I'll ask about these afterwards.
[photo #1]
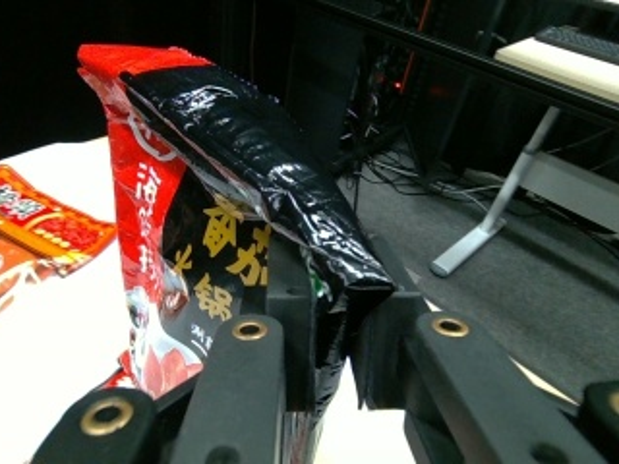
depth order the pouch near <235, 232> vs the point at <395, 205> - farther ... point at <395, 205>
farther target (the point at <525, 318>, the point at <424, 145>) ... point at <424, 145>
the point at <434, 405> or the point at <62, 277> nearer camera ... point at <434, 405>
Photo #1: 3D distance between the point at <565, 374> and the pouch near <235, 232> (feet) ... 4.9
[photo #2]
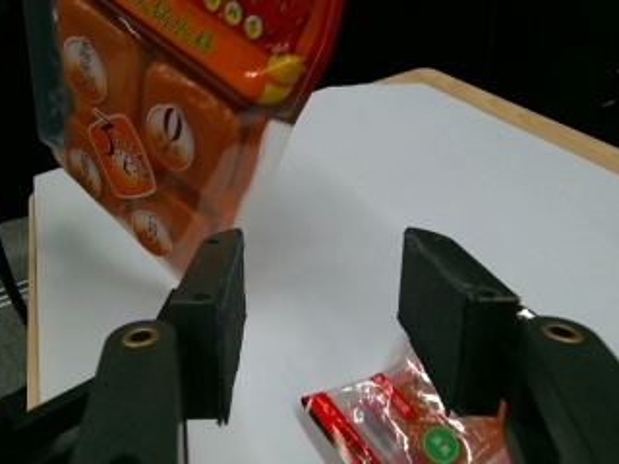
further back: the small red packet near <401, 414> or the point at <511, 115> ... point at <511, 115>
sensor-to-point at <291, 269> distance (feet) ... 1.1
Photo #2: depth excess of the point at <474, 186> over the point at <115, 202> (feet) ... 0.4
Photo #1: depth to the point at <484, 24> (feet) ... 4.4
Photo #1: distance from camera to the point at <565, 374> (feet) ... 4.3
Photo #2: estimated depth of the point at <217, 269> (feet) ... 0.3
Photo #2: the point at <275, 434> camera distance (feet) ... 0.8
